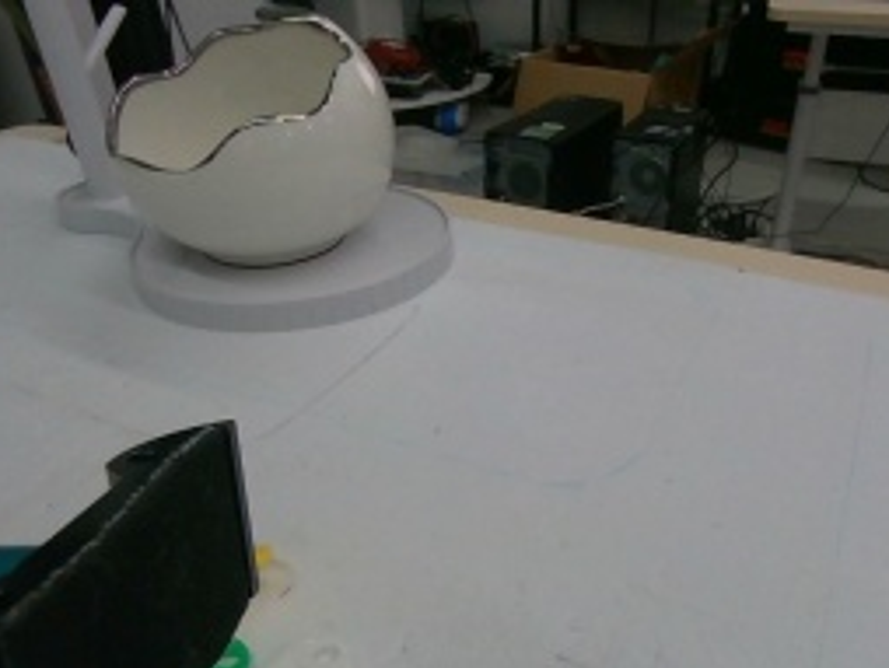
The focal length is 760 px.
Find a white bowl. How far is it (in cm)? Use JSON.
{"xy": [246, 134], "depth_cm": 31.4}
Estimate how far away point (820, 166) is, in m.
2.133
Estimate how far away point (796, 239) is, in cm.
202.3
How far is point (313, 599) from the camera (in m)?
0.224
